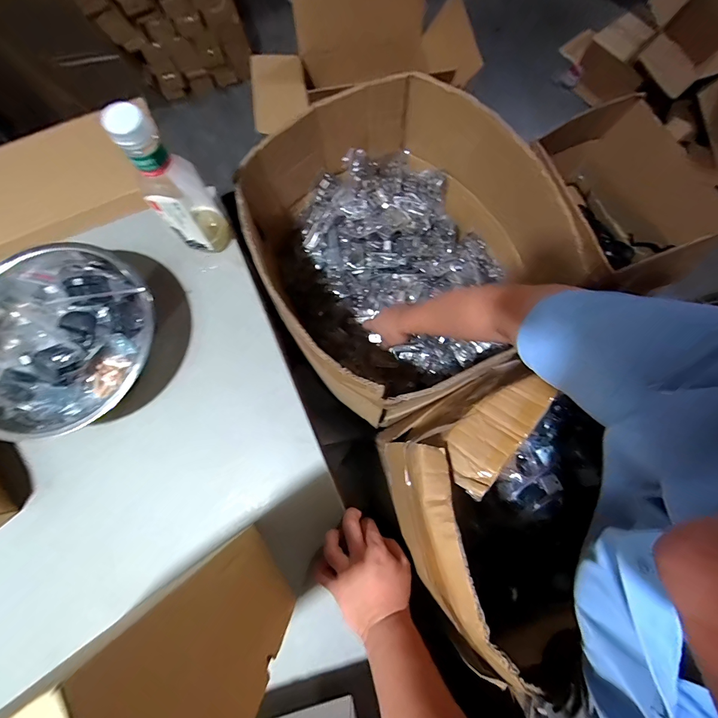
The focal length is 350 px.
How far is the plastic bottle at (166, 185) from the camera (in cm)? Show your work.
Opposite edges: (103, 108), (226, 247)
Real size ≈ 23.3 cm
Size in pixels = sqrt((226 - 103)^2 + (247 - 108)^2) = 186 px
Depth = focal length * real size / size in pixels = 350 * 23.3 / 186 = 43.8 cm
